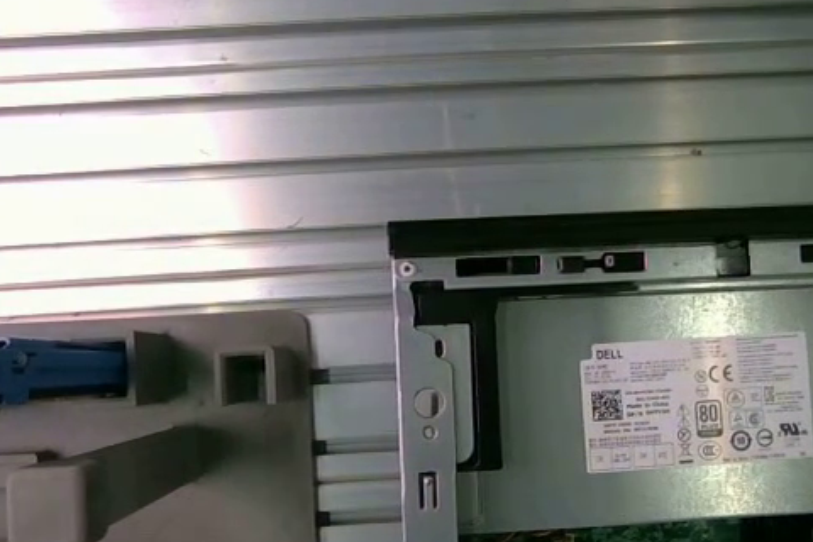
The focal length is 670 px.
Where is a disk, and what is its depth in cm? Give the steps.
Location: (24, 371)
Edge pixels: (27, 340), (32, 400)
Apparent span = sqrt((32 - 27)**2 + (400 - 340)**2) = 60 px
True span ~ 2.4 cm
Distance = focal length * true span / apparent span = 670 * 2.4 / 60 = 26.8 cm
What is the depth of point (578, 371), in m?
0.22
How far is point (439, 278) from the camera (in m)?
0.21
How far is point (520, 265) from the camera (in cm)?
21.2
